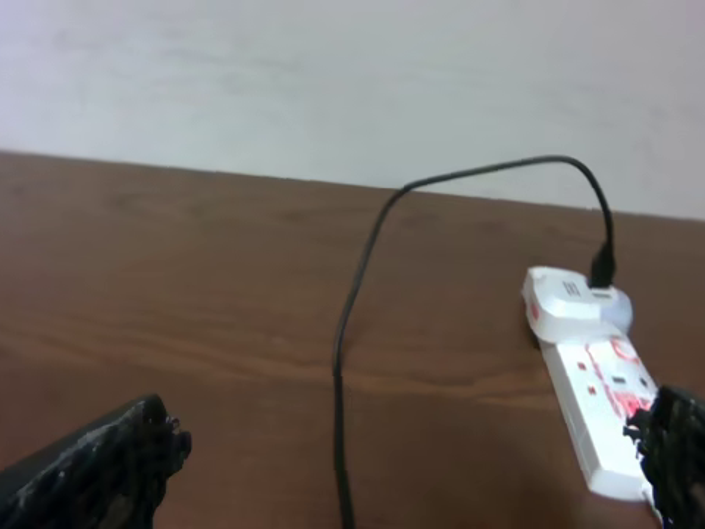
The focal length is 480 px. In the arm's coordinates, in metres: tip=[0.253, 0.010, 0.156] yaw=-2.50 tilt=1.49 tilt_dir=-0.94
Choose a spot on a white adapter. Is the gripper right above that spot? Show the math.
White adapter: pixel (577, 300)
Spot straight below the gripper: below the picture
Offset right in the picture ≈ 0.135 m
Offset up in the picture ≈ 0.219 m
Picture right, in the arm's axes = (cos(yaw), sin(yaw)) = (cos(-2.50), sin(-2.50)) = (-0.801, -0.598)
Picture up, in the arm's axes = (-sin(yaw), cos(yaw)) = (0.598, -0.801)
Move = offset right * picture right + offset up * picture up = 0.135 * (-0.801, -0.598) + 0.219 * (0.598, -0.801) = (0.023, -0.256) m
Target = tip + move = (0.253, 0.010) + (0.023, -0.256) = (0.276, -0.246) m
Length of the move = sqrt(0.023^2 + (-0.256)^2) = 0.257 m
Lined up (within 0.02 m)? 0.257 >= 0.02, so no
